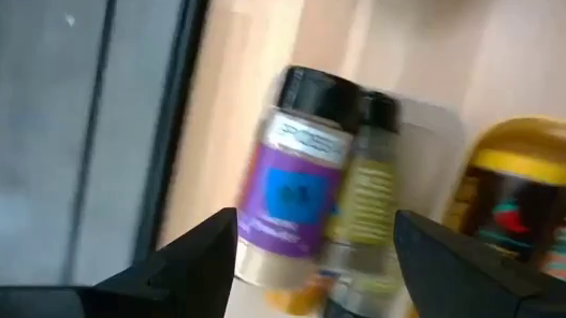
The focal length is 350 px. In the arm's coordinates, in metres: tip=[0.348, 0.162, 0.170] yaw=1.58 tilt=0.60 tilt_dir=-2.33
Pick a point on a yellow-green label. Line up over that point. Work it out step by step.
Yellow-green label: pixel (364, 215)
Spot straight below the gripper: (369, 208)
Error right in the picture ≈ -0.003 m
Error up in the picture ≈ -0.004 m
Picture right, in the arm's axes = (cos(yaw), sin(yaw)) = (cos(1.58), sin(1.58)) = (-0.009, 1.000)
Picture up, in the arm's axes = (-sin(yaw), cos(yaw)) = (-1.000, -0.009)
Move = error right × picture right + error up × picture up = -0.003 × (-0.009, 1.000) + (-0.004) × (-1.000, -0.009) = (0.004, -0.003) m
New position = tip + move = (0.348, 0.162) + (0.004, -0.003) = (0.352, 0.159) m
Distance to move = √(0.004² + (-0.003)²) = 0.005 m
Lined up before moving (within 0.02 m)? 0.005 < 0.02, so yes
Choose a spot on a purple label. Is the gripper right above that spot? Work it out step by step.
Purple label: pixel (289, 194)
Spot straight below the gripper: (369, 208)
Error right in the picture ≈ -0.032 m
Error up in the picture ≈ 0.008 m
Picture right, in the arm's axes = (cos(yaw), sin(yaw)) = (cos(1.58), sin(1.58)) = (-0.009, 1.000)
Picture up, in the arm's axes = (-sin(yaw), cos(yaw)) = (-1.000, -0.009)
Move = error right × picture right + error up × picture up = -0.032 × (-0.009, 1.000) + 0.008 × (-1.000, -0.009) = (-0.008, -0.032) m
New position = tip + move = (0.348, 0.162) + (-0.008, -0.032) = (0.340, 0.130) m
Distance to move = √((-0.008)² + (-0.032)²) = 0.033 m
Lined up (within 0.02 m)? 0.033 ≥ 0.02, so no
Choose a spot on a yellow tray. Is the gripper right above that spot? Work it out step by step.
Yellow tray: pixel (541, 150)
Spot straight below the gripper: (369, 208)
Error right in the picture ≈ 0.086 m
Error up in the picture ≈ 0.031 m
Picture right, in the arm's axes = (cos(yaw), sin(yaw)) = (cos(1.58), sin(1.58)) = (-0.009, 1.000)
Picture up, in the arm's axes = (-sin(yaw), cos(yaw)) = (-1.000, -0.009)
Move = error right × picture right + error up × picture up = 0.086 × (-0.009, 1.000) + 0.031 × (-1.000, -0.009) = (-0.032, 0.086) m
New position = tip + move = (0.348, 0.162) + (-0.032, 0.086) = (0.316, 0.248) m
Distance to move = √((-0.032)² + 0.086²) = 0.092 m
Lined up (within 0.02 m)? 0.092 ≥ 0.02, so no
